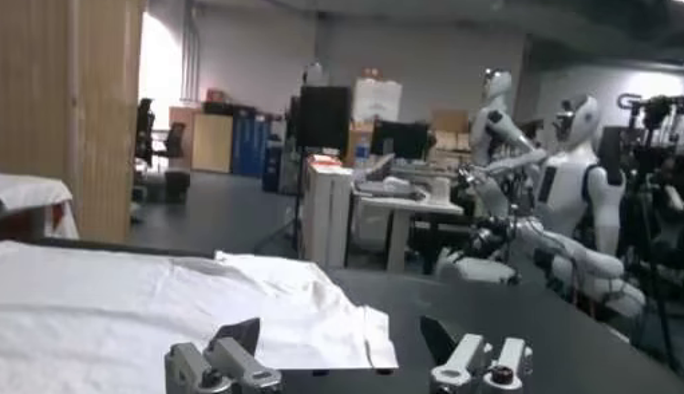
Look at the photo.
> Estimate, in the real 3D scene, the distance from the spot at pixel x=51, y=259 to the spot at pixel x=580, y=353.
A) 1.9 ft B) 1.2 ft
A
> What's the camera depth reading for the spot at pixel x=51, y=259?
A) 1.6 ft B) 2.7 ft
A
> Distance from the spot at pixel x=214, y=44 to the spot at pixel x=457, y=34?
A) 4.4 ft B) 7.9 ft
B
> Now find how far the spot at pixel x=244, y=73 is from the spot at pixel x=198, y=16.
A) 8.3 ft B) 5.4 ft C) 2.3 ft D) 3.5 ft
C
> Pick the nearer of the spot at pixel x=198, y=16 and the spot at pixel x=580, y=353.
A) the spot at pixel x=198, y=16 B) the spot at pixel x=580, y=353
B
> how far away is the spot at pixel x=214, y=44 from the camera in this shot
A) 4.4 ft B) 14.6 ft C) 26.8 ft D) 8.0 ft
B
